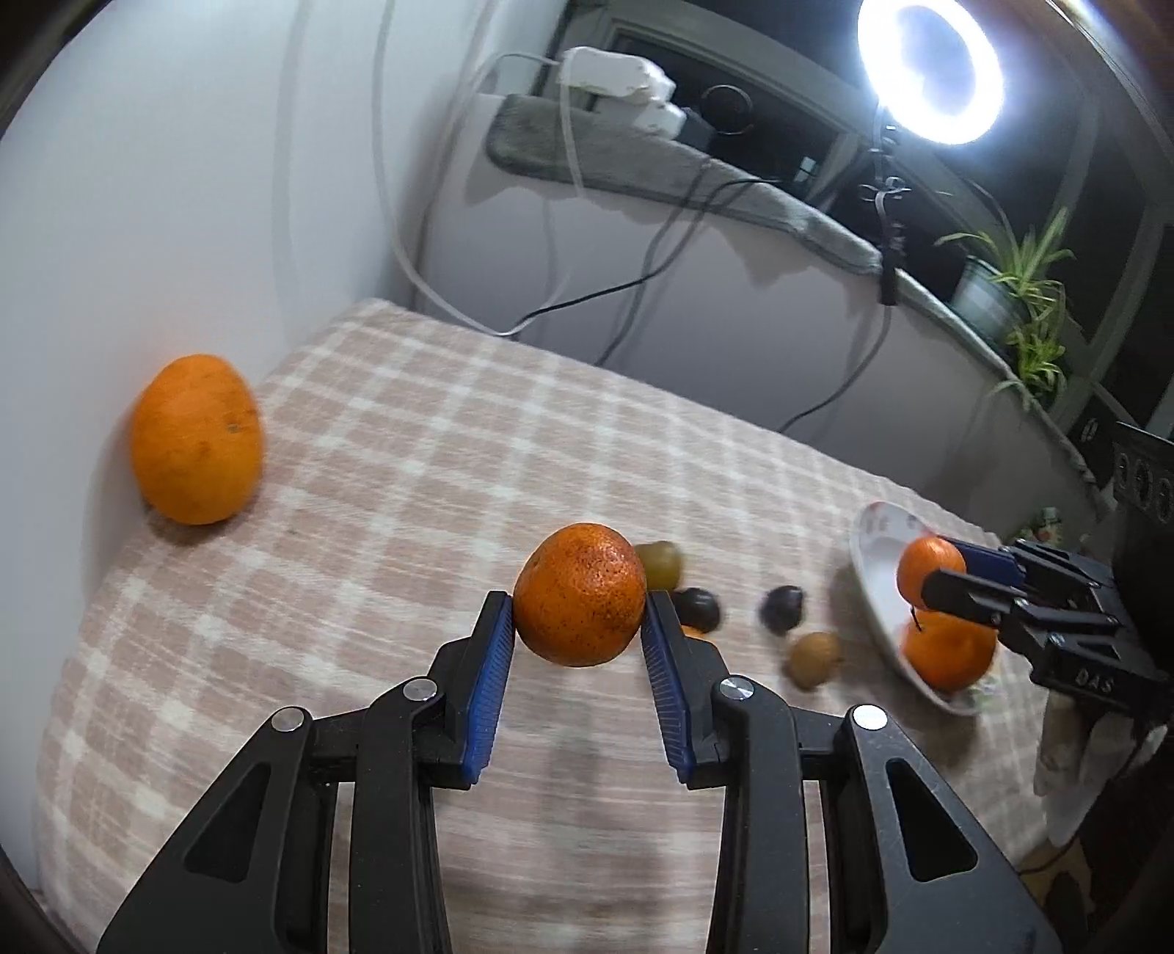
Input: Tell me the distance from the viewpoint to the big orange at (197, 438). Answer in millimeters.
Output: 127 millimeters, roughly.
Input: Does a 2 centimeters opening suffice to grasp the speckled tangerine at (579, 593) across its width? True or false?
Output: False.
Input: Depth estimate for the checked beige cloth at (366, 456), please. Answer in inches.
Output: Roughly 8.4 inches from the viewpoint.
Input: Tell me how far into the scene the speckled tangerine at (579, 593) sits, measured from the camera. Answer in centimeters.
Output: Maybe 11.0 centimeters.
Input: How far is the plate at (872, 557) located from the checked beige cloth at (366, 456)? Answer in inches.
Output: About 13.0 inches apart.
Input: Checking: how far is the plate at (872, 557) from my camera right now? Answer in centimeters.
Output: Looks like 27.0 centimeters.
